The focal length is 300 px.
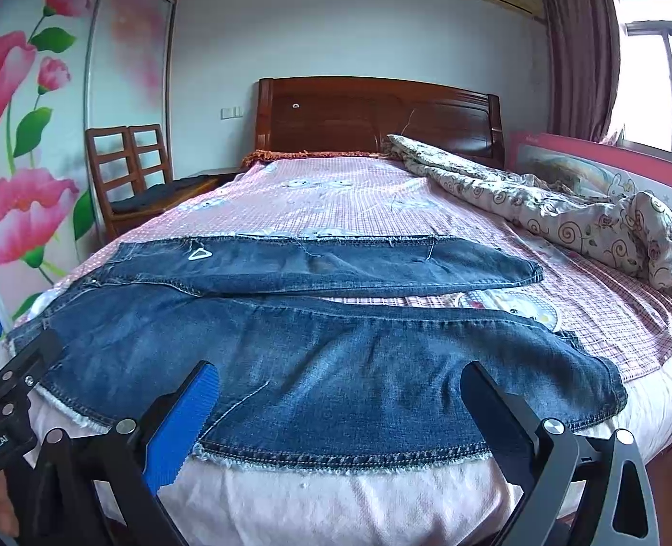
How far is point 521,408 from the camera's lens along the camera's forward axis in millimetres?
70

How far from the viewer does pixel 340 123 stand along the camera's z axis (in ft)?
5.58

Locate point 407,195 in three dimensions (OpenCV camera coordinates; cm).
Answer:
(22.9, -24.9, 91.2)

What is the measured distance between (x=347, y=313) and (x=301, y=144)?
1663mm

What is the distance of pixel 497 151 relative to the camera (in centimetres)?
171.7

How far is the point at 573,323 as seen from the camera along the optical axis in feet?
0.93

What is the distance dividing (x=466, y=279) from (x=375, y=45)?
1.92 meters

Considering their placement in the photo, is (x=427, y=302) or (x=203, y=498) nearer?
(x=203, y=498)

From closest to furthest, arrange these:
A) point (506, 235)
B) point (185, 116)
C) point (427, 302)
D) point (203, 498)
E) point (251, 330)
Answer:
point (203, 498)
point (251, 330)
point (427, 302)
point (506, 235)
point (185, 116)

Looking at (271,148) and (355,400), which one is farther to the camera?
(271,148)

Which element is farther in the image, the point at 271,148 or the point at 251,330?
the point at 271,148

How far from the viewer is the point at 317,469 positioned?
16.1cm

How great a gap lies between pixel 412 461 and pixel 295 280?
236 mm

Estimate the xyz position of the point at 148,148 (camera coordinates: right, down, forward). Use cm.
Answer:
(-104.2, -70.6, 131.1)

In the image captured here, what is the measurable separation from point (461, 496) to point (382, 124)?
1922 mm

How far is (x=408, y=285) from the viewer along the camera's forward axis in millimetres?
353

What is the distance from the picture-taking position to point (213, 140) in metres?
1.80

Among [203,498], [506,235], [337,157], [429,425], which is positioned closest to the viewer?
[203,498]

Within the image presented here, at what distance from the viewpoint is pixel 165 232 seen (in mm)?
573

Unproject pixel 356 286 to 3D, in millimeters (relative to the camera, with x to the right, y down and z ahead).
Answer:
(24, 15, 345)

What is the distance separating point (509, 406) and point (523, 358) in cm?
20.1

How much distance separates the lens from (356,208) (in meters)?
0.73

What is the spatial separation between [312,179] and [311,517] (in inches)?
42.39
